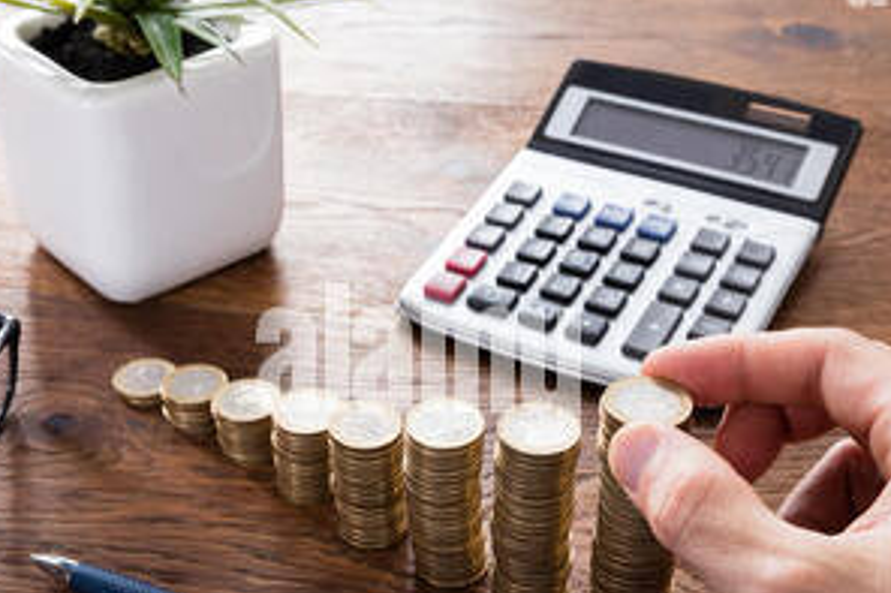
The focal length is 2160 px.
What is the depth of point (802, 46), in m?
1.02
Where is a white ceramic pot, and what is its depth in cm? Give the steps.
Position in the image: (142, 161)
Opposite edges: (1, 127), (281, 191)
Apparent size = sqrt((281 - 1)^2 + (191 - 127)^2) = 287 px
Physical size ≈ 10.5 cm
Depth = focal length * physical size / apparent size = 2160 * 10.5 / 287 = 79.0 cm
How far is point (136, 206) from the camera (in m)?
0.79
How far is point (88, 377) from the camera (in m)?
0.80
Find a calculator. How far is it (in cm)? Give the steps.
Position in the image: (636, 224)
Opposite edges: (413, 320), (859, 127)
Apparent size = sqrt((859 - 413)^2 + (320 - 127)^2) = 486 px
Physical size ≈ 18.7 cm
Depth = focal length * physical size / apparent size = 2160 * 18.7 / 486 = 83.1 cm
